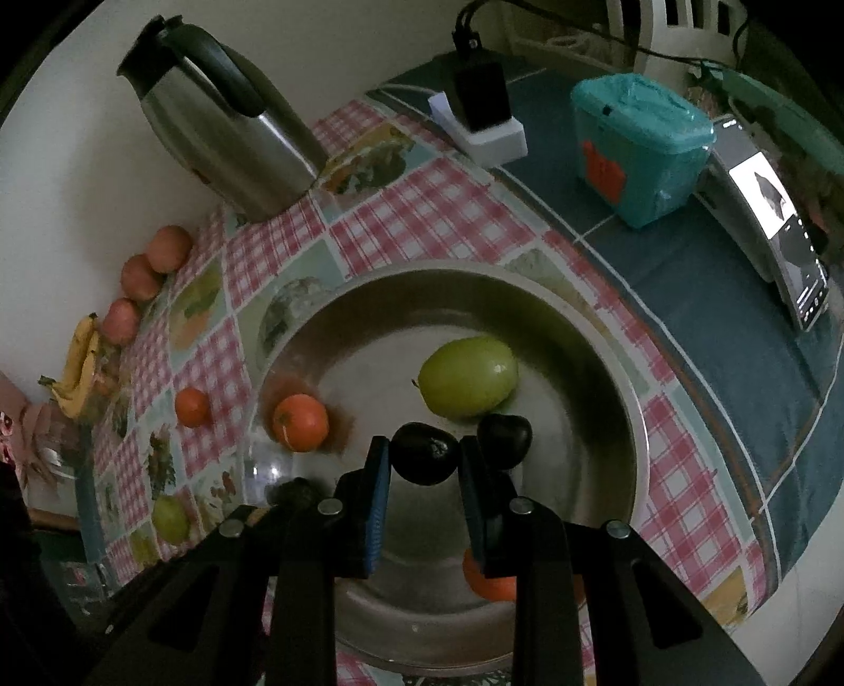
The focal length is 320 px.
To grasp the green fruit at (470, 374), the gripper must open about 0.049 metres.
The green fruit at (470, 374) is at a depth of 0.149 metres.
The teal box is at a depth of 0.107 metres.
